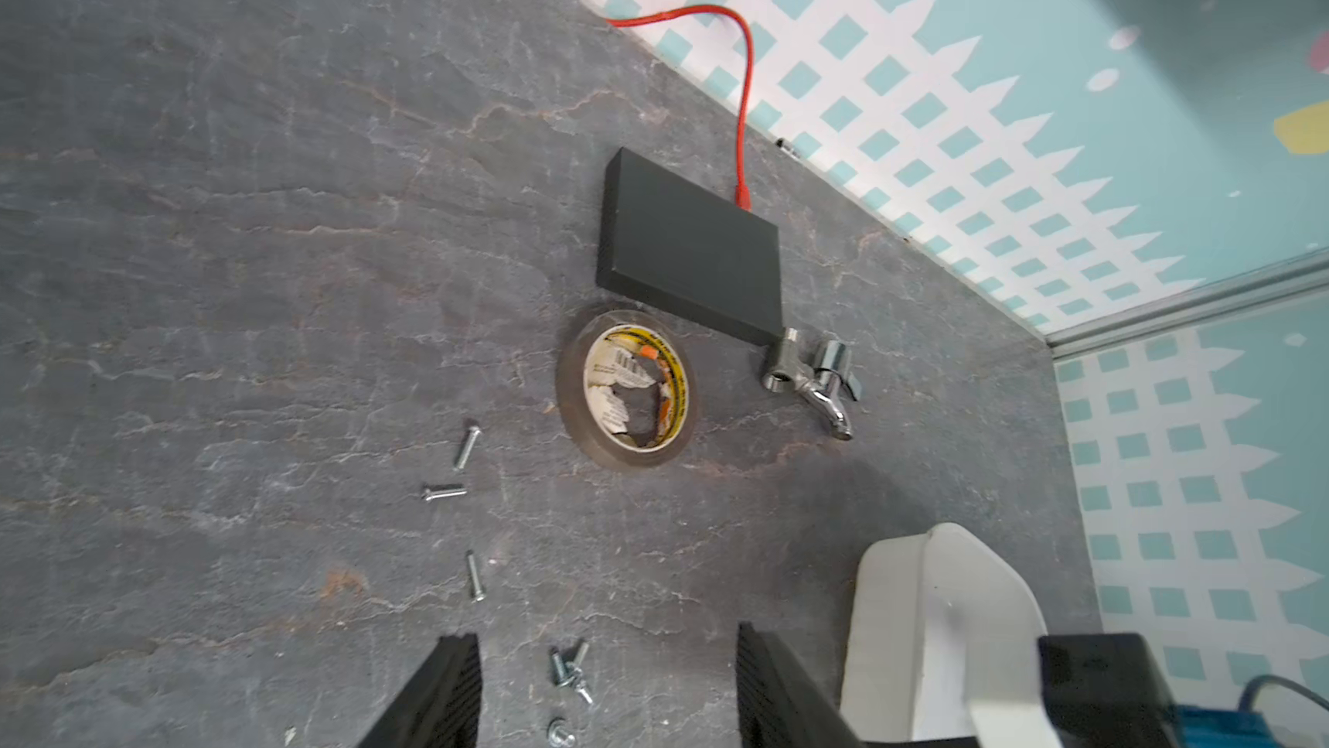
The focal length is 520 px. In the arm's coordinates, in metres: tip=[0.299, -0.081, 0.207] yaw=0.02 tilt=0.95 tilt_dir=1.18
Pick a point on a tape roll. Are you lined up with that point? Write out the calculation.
Tape roll: at (602, 358)
Going straight down, the gripper lands at: (408, 618)
Offset right in the picture ≈ 0.104 m
Offset up in the picture ≈ 0.147 m
Picture right, in the arm's axes = (cos(yaw), sin(yaw)) = (cos(0.02), sin(0.02)) = (1.000, 0.020)
Picture up, in the arm's axes = (-sin(yaw), cos(yaw)) = (-0.020, 1.000)
Move = offset right × picture right + offset up × picture up = 0.104 × (1.000, 0.020) + 0.147 × (-0.020, 1.000) = (0.101, 0.149) m
Goal = tip + move = (0.299, -0.081) + (0.101, 0.149) = (0.400, 0.068) m
Length of the move = √(0.101² + 0.149²) = 0.180 m
Lined up (within 0.02 m)? 0.180 ≥ 0.02, so no
